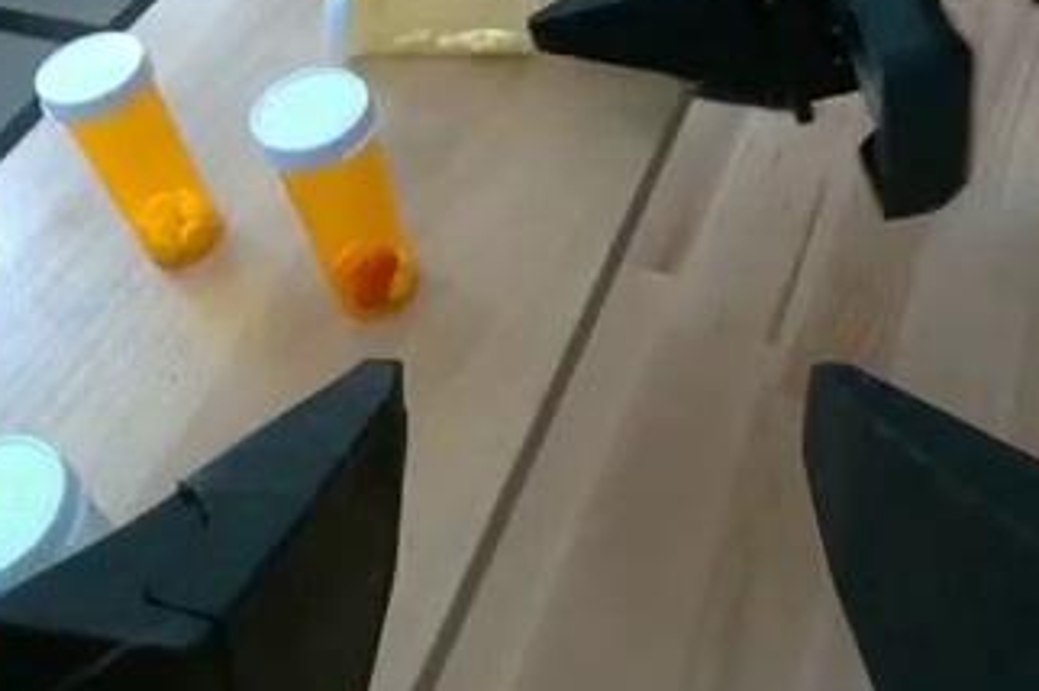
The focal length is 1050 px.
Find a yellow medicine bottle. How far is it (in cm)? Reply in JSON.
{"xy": [95, 82], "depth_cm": 24.2}
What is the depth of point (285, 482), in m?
0.076
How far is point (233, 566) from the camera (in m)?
0.063
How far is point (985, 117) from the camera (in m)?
0.470
